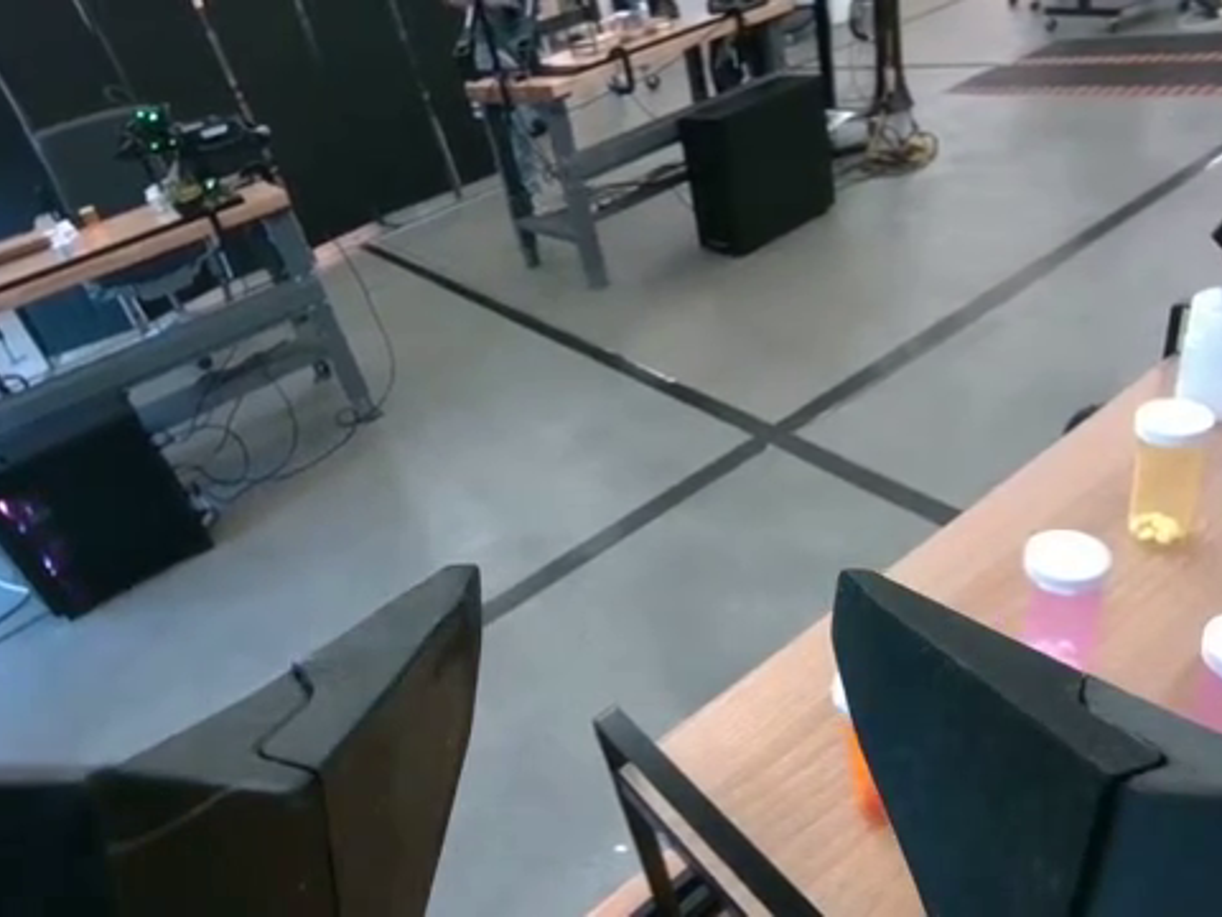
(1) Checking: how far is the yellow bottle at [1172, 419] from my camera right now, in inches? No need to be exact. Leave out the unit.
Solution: 13
